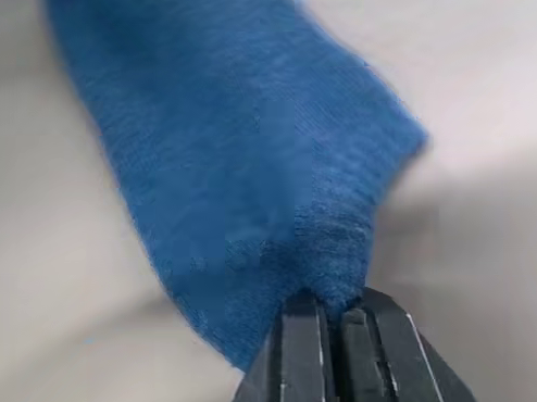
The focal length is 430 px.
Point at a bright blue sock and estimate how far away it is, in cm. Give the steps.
Position in the image: (257, 143)
Edge pixels: (123, 192), (380, 81)
Apparent size = sqrt((380 - 123)^2 + (192 - 81)^2) = 280 px
True size ≈ 7.3 cm
Distance = focal length * true size / apparent size = 430 * 7.3 / 280 = 11.2 cm
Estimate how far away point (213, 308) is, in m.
0.10
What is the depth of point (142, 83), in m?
0.12
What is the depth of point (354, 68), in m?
0.11
